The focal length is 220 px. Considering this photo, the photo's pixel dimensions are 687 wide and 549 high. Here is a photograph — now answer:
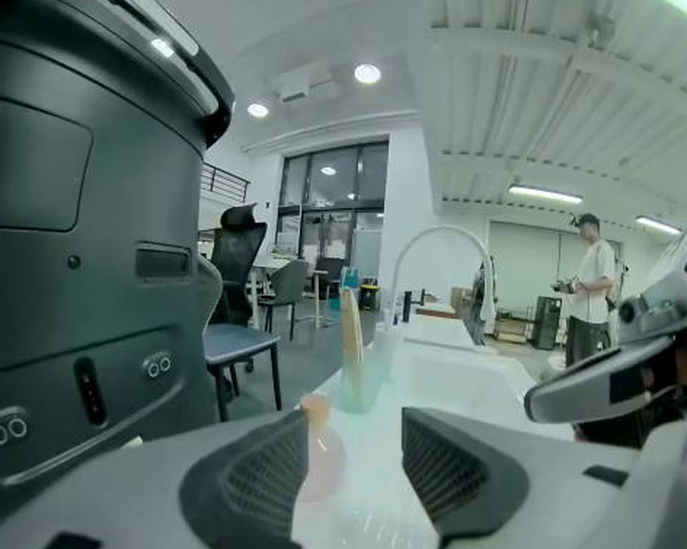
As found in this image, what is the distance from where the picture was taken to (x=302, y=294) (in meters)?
2.057

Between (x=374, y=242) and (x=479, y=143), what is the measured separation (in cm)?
299.6

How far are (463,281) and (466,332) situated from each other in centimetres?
358.1

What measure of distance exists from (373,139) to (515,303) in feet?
15.826

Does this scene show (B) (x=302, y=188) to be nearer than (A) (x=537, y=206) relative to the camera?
No

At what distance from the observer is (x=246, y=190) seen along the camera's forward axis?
5.911 meters

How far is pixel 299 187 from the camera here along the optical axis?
5.707m

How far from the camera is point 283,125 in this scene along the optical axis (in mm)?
5127

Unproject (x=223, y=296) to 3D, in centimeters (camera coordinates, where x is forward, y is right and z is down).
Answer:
(97.7, -57.3, 9.3)

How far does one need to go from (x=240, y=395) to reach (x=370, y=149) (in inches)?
218.18

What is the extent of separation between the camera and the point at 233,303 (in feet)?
3.588

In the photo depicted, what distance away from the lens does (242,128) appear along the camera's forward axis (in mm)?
5029

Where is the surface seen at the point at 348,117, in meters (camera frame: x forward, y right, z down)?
(4.471, 0.085, -3.534)

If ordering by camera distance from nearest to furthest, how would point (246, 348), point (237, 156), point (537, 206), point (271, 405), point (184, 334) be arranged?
point (184, 334) → point (246, 348) → point (271, 405) → point (537, 206) → point (237, 156)

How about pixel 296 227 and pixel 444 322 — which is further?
pixel 296 227

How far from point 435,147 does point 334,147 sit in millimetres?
3745

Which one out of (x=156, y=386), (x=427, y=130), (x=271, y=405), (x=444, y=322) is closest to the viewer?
(x=156, y=386)

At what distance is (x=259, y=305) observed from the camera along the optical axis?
5.842ft

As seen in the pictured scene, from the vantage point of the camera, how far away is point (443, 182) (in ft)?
10.939

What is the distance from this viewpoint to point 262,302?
1780 millimetres

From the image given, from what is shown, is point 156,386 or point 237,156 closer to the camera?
point 156,386

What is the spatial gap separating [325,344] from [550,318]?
4.150 metres

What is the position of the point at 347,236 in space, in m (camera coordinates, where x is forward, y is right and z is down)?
(5.186, 0.083, -0.898)
